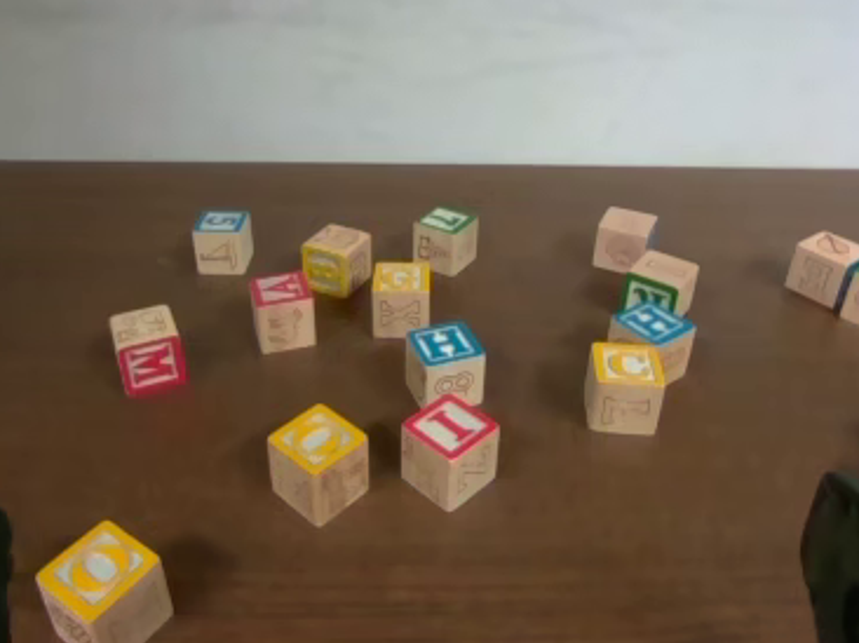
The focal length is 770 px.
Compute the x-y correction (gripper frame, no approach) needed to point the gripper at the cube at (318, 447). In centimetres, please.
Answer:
2.5 centimetres left; 12.8 centimetres down
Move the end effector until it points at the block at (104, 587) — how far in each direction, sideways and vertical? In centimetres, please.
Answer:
9.1 centimetres left; 13.3 centimetres down
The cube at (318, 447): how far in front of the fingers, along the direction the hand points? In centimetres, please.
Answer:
17.2 centimetres
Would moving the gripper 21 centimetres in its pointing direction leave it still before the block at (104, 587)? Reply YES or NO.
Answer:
NO
